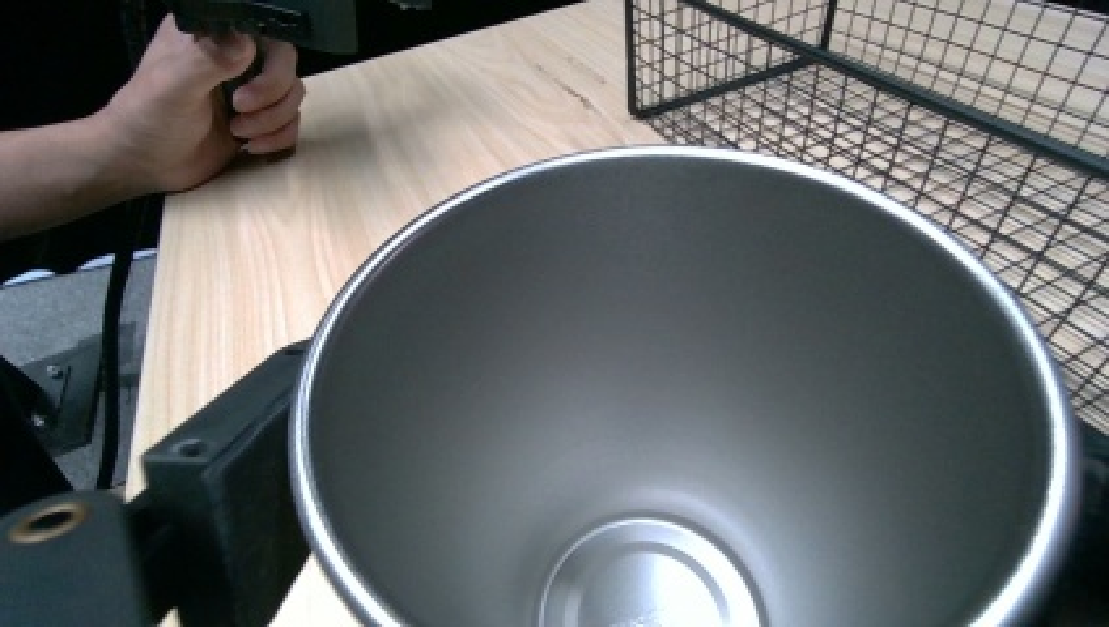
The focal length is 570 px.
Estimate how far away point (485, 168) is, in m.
0.32
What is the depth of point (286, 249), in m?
0.29
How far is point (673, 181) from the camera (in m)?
0.08
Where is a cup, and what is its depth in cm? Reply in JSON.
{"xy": [681, 393], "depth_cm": 10.0}
